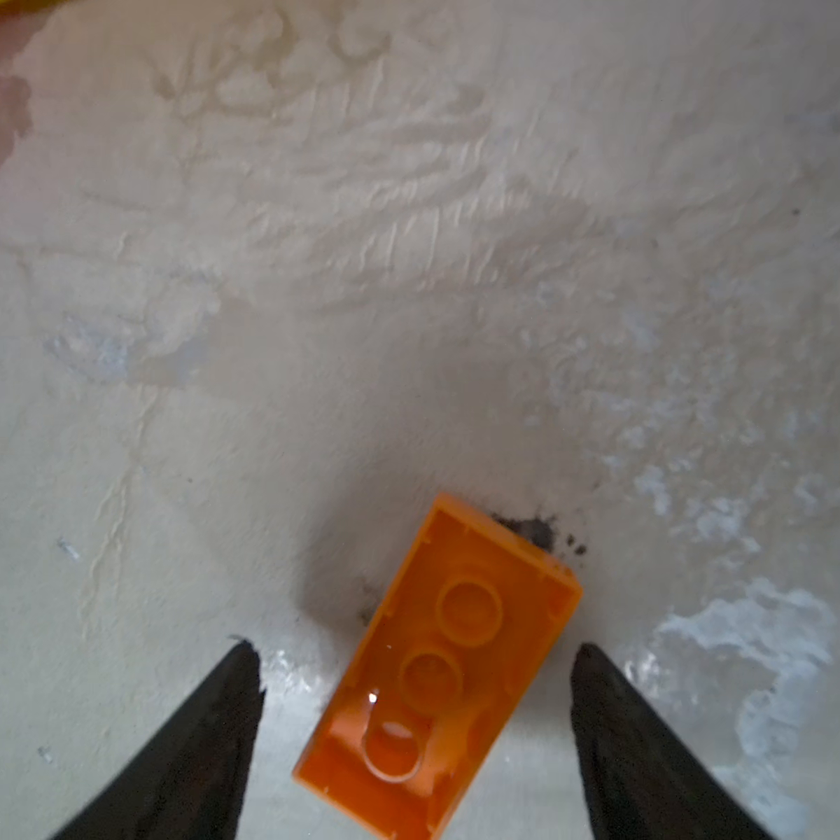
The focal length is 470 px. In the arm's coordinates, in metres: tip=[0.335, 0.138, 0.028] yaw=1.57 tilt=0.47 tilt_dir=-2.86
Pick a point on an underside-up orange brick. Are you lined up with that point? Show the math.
Underside-up orange brick: at (468, 603)
Where the gripper would land: (418, 685)
Gap right in the picture ≈ 0.010 m
Gap up in the picture ≈ 0.016 m
Picture right, in the arm's axes = (cos(yaw), sin(yaw)) = (cos(1.57), sin(1.57)) = (0.001, 1.000)
Picture up, in the arm's axes = (-sin(yaw), cos(yaw)) = (-1.000, 0.001)
Move = gap right × picture right + gap up × picture up = 0.010 × (0.001, 1.000) + 0.016 × (-1.000, 0.001) = (-0.016, 0.010) m
New position = tip + move = (0.335, 0.138) + (-0.016, 0.010) = (0.319, 0.148) m
Length of the move = √((-0.016)² + 0.010²) = 0.019 m
Lined up (within 0.02 m)? 0.019 < 0.02, so yes
